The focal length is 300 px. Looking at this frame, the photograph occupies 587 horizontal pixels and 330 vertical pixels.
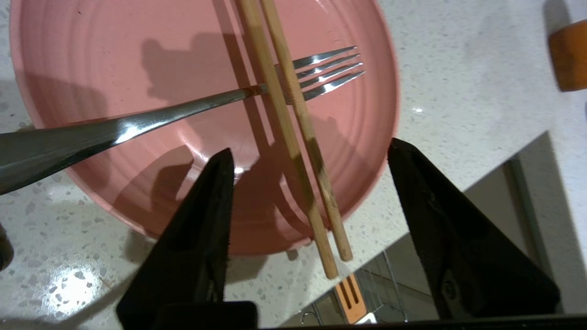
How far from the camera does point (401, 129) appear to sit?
0.719 feet

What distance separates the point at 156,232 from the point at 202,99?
0.235ft

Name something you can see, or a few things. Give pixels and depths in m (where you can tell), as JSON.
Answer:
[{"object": "fork", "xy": [193, 107], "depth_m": 0.156}, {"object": "chopsticks", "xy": [290, 134]}, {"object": "pink plate", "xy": [137, 91]}]

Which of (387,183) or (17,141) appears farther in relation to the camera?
(387,183)

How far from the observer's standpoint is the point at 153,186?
0.15m

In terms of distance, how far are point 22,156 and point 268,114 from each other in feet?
0.38

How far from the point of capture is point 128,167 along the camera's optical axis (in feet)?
0.47

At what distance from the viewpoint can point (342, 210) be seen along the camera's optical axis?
170 millimetres

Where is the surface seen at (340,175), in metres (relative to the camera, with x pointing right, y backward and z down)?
(0.031, -0.186, 0.004)

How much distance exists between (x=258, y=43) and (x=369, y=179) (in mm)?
98

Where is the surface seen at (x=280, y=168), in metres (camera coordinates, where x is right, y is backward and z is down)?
(-0.007, -0.181, 0.000)

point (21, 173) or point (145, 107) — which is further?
point (145, 107)

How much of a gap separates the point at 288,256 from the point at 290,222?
2.1 cm

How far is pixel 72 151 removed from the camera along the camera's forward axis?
11.9 cm

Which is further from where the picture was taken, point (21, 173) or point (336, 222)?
point (336, 222)

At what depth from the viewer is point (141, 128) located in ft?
0.46

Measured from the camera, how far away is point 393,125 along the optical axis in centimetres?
18.7

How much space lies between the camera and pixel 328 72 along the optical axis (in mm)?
191
